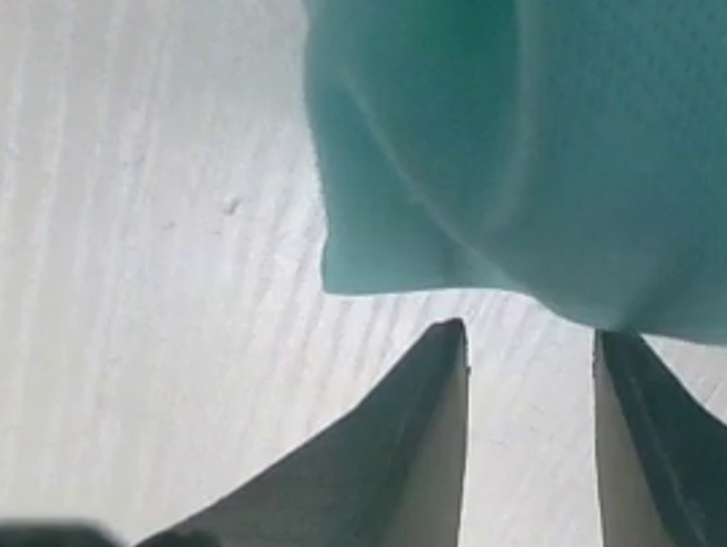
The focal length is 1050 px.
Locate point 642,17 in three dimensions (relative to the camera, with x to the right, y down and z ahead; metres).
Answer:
(0.025, -0.023, 0.089)

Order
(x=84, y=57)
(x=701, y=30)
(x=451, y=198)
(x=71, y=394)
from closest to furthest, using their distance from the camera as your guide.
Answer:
(x=701, y=30)
(x=451, y=198)
(x=84, y=57)
(x=71, y=394)

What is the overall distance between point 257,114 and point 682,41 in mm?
81

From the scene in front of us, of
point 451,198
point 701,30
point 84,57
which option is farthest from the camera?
point 84,57

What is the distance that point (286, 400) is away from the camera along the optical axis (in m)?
0.200

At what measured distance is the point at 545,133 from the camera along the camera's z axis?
99 millimetres

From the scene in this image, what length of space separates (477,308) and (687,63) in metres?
0.090

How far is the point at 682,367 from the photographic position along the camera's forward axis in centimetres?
17.9

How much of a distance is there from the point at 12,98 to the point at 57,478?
0.301ft

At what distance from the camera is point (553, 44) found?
0.092 m

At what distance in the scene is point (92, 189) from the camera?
0.565ft

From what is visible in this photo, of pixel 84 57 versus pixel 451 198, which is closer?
pixel 451 198

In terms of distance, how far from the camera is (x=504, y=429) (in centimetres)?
19.8

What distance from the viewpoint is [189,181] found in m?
0.168

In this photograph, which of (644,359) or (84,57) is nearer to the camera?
(644,359)

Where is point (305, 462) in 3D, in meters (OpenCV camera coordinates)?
(-0.005, 0.017, 0.096)

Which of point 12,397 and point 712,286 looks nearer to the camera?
point 712,286

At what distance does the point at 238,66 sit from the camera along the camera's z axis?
0.153 metres

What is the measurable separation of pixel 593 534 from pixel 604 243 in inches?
4.87

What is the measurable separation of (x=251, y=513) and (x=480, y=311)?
0.099 m

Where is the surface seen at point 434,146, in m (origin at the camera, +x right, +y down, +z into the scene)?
(0.007, -0.013, 0.107)

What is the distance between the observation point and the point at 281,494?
0.287ft
